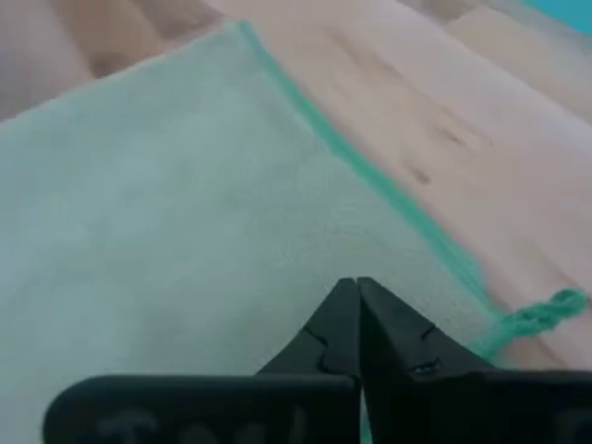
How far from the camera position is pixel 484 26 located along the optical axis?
216mm

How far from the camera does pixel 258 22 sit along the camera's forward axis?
231 mm

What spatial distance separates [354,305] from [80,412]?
58 mm

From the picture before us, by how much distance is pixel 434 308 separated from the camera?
133 mm

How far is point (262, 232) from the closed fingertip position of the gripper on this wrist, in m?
0.056

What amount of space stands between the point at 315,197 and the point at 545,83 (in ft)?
0.428

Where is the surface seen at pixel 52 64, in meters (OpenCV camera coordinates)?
(-0.133, -0.086, 0.222)

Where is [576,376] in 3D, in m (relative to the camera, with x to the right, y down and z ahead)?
(0.025, 0.014, 0.035)

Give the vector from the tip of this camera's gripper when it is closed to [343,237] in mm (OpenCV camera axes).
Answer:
(3, -13, 42)

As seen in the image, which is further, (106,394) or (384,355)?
(384,355)

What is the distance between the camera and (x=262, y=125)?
0.184 meters

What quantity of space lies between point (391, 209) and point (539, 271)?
57 millimetres

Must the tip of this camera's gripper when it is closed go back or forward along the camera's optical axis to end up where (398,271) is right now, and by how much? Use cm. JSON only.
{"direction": "forward", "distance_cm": 3.2}

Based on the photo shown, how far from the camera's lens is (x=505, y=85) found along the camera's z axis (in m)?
0.189

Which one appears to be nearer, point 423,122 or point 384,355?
point 384,355

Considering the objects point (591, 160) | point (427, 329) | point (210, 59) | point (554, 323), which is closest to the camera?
point (427, 329)

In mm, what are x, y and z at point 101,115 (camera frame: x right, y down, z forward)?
(-92, -51, 192)

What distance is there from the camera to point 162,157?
17.7cm

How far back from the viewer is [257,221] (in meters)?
0.156

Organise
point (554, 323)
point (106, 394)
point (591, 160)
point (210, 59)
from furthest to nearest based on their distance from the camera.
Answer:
1. point (210, 59)
2. point (591, 160)
3. point (554, 323)
4. point (106, 394)

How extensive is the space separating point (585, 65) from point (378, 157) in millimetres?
123

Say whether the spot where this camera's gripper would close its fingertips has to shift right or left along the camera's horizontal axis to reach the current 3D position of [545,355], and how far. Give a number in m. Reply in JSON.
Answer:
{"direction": "right", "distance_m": 0.064}

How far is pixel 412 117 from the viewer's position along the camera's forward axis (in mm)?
182

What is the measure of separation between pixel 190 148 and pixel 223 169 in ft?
0.067

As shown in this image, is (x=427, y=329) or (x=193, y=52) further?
(x=193, y=52)

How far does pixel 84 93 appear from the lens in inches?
7.92

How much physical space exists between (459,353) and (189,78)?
0.186 meters
